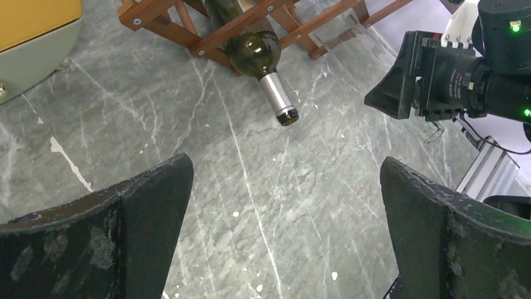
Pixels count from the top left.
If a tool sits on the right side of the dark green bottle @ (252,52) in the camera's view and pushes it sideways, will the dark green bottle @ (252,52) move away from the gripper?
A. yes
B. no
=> A
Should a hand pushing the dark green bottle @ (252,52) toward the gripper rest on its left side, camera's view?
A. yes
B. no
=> A
